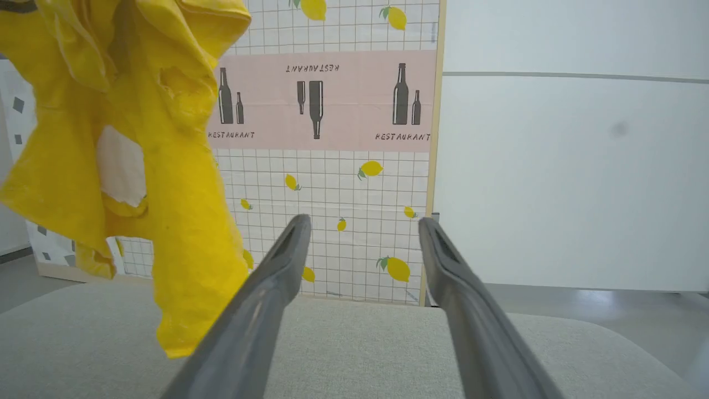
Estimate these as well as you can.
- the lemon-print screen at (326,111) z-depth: 88.6 centimetres
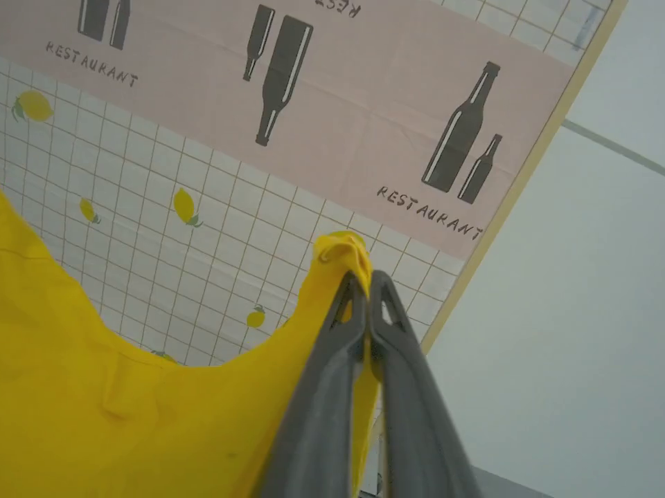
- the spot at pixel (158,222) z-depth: 61.5 centimetres
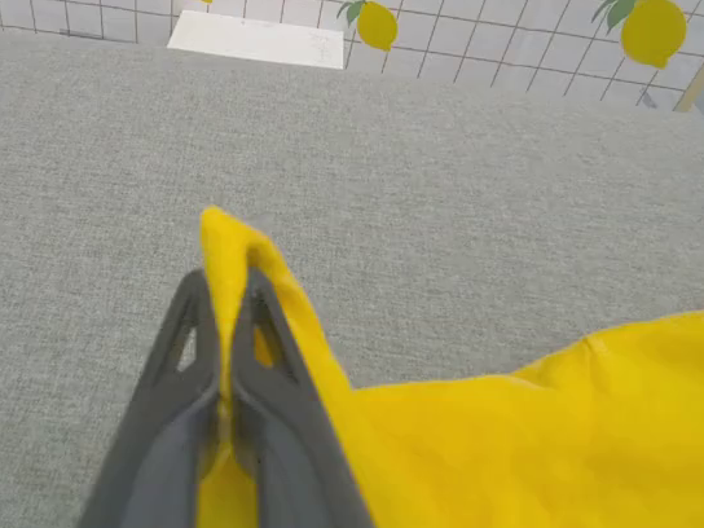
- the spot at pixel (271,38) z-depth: 80.2 centimetres
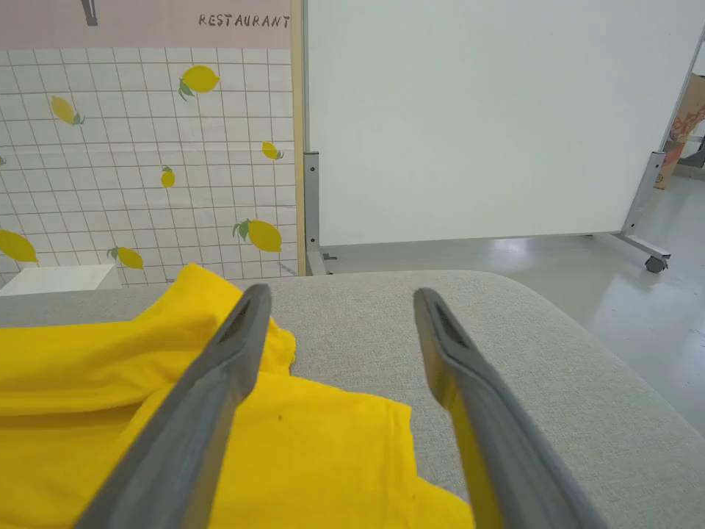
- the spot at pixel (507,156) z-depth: 111.2 centimetres
